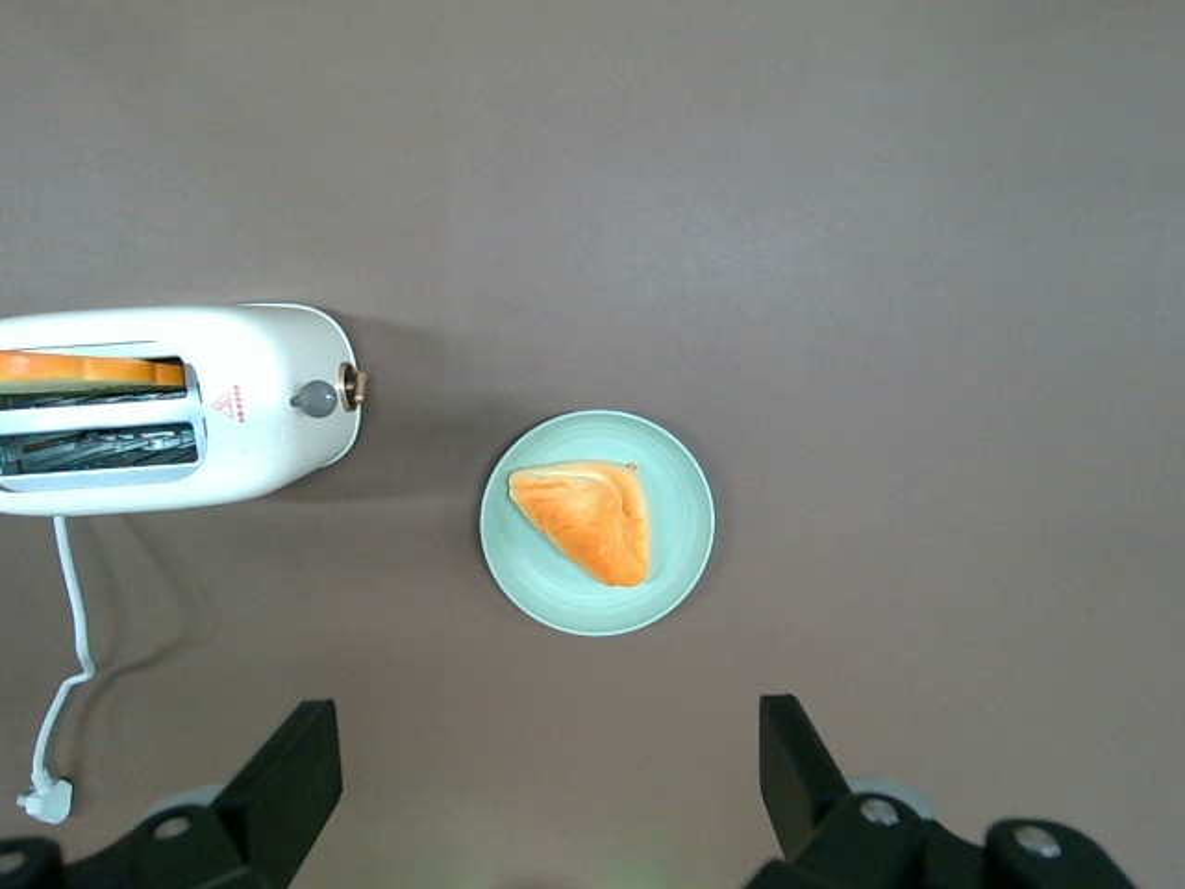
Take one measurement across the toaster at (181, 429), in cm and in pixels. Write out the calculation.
Real span: about 12.6 cm
Opposite edges: (175, 309), (186, 507)
Span in pixels = sqrt((186 - 175)^2 + (507 - 309)^2) = 198 px
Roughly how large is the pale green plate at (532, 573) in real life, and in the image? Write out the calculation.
Real span: about 20.1 cm
Opposite edges: (516, 603), (678, 441)
Span in pixels = sqrt((678 - 516)^2 + (603 - 441)^2) = 229 px
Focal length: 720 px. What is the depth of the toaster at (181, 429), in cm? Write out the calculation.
Distance = focal length * real span / span in pixels = 720 * 12.6 / 198 = 45.8 cm
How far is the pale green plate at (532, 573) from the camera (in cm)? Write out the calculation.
Distance = focal length * real span / span in pixels = 720 * 20.1 / 229 = 63.2 cm
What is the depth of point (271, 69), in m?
0.564
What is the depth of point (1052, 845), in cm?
8.6
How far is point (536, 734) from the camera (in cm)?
66.6
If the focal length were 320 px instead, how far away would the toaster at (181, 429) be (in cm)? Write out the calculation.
Distance = focal length * real span / span in pixels = 320 * 12.6 / 198 = 20.4 cm
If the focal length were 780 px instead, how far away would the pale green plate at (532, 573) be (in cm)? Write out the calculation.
Distance = focal length * real span / span in pixels = 780 * 20.1 / 229 = 68.5 cm
